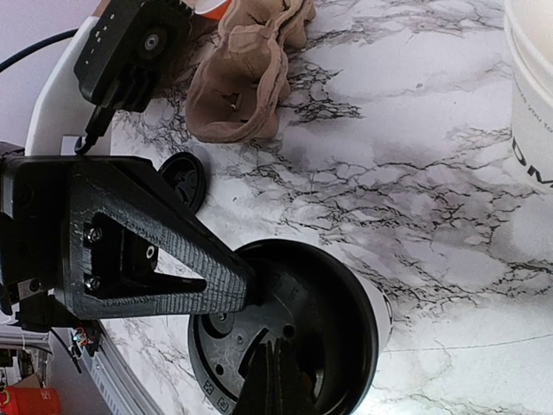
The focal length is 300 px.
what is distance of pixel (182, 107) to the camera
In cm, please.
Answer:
Roughly 39.5 cm
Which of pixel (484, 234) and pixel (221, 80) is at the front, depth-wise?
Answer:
Pixel (484, 234)
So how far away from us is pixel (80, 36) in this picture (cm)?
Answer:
Roughly 9.2 cm
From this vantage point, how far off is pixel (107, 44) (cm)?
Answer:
Roughly 8.8 cm
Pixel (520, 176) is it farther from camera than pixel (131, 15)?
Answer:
Yep
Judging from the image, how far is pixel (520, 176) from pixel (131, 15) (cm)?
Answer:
Roughly 23.5 cm
